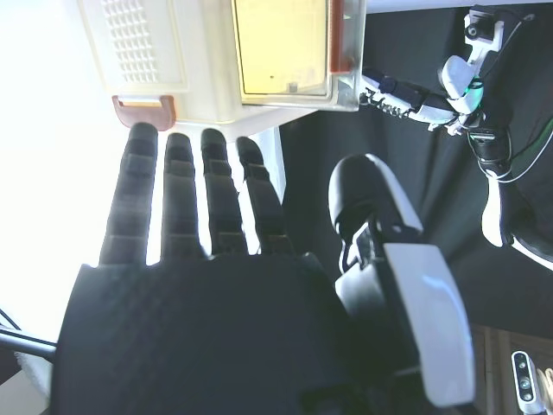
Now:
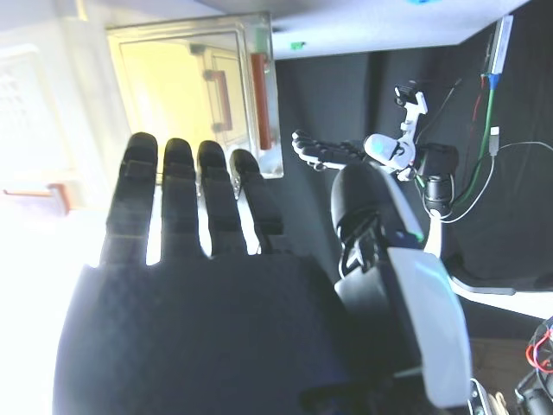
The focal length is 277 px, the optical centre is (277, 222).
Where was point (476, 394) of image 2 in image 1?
[524, 366]
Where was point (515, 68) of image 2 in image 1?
out of view
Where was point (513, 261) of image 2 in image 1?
out of view
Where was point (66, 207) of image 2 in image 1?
[172, 116]
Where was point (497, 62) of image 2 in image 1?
out of view
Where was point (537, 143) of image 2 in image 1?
out of view
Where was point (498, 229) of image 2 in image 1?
out of view
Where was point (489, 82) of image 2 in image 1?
out of view
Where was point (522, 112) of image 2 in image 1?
out of view
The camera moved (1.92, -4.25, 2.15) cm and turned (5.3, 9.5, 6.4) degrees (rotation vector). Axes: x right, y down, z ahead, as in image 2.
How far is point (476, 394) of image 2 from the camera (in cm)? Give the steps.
Match in image 1: (524, 366)
Lens distortion: too large to triangulate
Estimated depth ≈ 34.4 cm
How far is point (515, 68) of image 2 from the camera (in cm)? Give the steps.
Match in image 1: out of view, so can't triangulate
Estimated depth ≈ 69.6 cm
